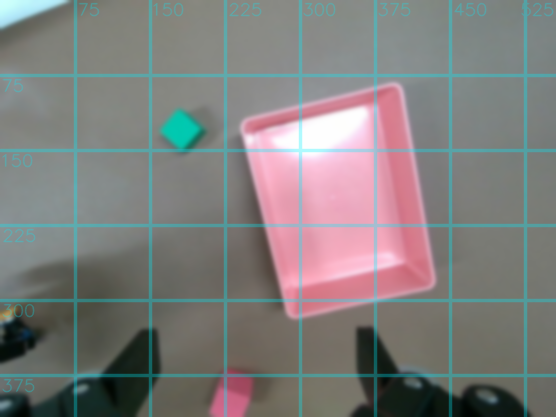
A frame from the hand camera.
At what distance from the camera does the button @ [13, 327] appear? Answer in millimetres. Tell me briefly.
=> The camera is 620mm from the button @ [13, 327].
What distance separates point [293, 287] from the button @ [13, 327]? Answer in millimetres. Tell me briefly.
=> My estimate is 526mm.
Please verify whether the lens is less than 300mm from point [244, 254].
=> No.
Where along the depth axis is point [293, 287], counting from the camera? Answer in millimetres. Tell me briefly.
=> About 627mm.
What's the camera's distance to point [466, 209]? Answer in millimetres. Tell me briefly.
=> 605mm from the camera.
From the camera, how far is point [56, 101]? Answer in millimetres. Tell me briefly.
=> Maybe 583mm.
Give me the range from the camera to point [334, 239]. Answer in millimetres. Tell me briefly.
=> Maybe 617mm.
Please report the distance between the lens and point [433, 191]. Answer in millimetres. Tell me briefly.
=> Depth: 601mm.
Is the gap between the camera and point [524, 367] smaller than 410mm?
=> No.
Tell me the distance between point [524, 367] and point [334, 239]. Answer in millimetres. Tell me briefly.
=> Estimated: 462mm.
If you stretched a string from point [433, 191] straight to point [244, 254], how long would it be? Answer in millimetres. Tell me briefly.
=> Close to 360mm.
